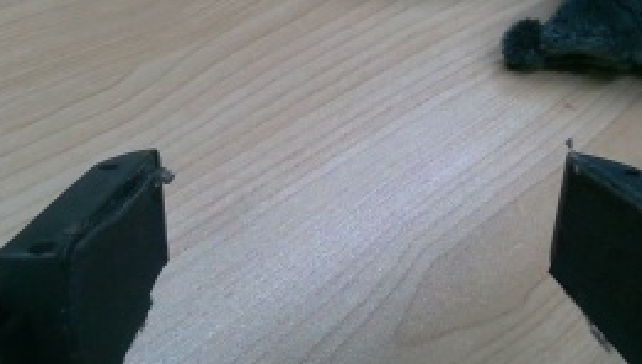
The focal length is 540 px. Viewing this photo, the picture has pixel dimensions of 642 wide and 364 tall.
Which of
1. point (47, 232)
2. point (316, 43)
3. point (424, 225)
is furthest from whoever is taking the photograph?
point (316, 43)

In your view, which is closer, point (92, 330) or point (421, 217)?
point (92, 330)

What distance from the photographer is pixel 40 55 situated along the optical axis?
194 millimetres

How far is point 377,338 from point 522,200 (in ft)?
0.20

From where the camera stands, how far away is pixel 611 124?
0.577ft

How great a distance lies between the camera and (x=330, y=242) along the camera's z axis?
149mm

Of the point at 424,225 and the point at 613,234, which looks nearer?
the point at 613,234

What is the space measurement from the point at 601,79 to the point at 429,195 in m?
0.08

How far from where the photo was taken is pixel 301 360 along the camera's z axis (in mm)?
130

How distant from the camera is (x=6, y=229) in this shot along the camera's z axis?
5.89 inches

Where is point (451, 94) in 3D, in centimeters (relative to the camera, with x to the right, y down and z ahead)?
(4.5, -3.0, 18.4)

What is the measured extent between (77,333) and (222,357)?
0.219 feet

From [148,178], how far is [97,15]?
0.492 ft

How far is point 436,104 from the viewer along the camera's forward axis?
0.18m

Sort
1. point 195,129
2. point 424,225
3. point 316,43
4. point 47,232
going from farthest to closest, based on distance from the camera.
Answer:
point 316,43 → point 195,129 → point 424,225 → point 47,232

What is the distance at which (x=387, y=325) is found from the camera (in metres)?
0.14

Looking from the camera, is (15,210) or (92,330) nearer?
(92,330)

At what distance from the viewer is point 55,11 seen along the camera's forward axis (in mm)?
210

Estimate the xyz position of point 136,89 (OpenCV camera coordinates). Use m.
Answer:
(-0.064, -0.032, 0.183)

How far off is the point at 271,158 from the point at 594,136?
10.3 cm

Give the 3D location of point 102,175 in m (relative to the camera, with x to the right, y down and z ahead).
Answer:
(-0.035, -0.001, 0.085)

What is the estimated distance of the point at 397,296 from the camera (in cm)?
14.0

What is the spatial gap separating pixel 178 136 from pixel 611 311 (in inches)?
5.14
